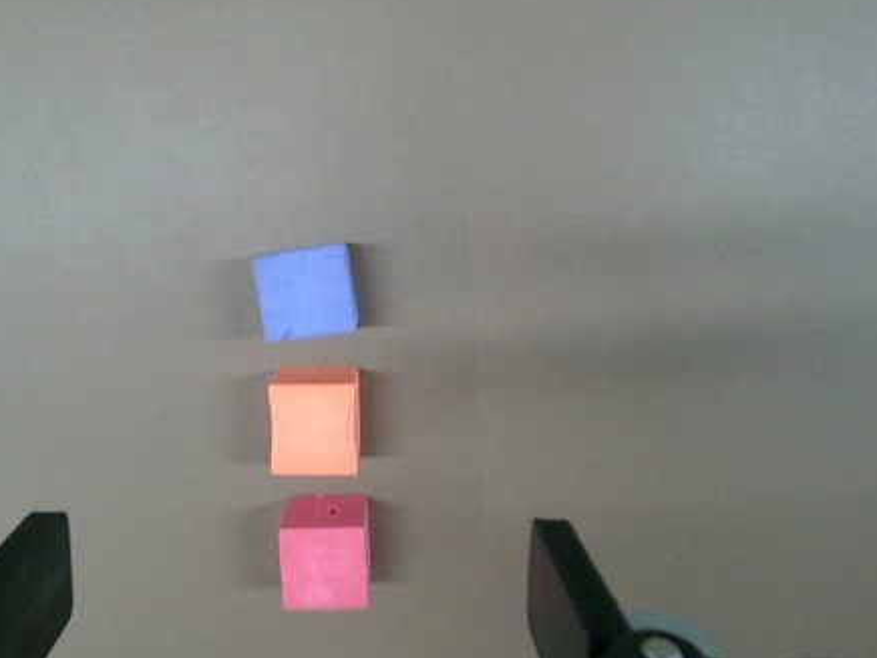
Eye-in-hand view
Vertical direction in the photo, the orange block @ <314, 401> to the purple-blue block @ <306, 284>: up.
In image terms, the vertical direction the purple-blue block @ <306, 284> must move to reach the pinkish-red block @ <324, 536> is down.
